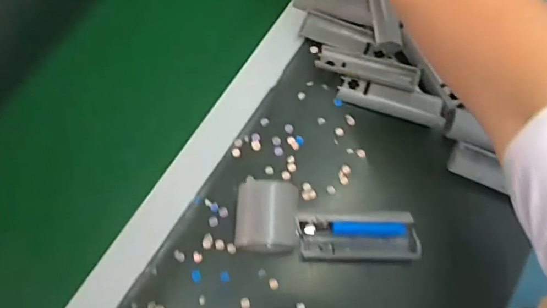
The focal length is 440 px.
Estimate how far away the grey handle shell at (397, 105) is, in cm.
45.2
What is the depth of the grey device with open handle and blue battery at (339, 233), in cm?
39.6
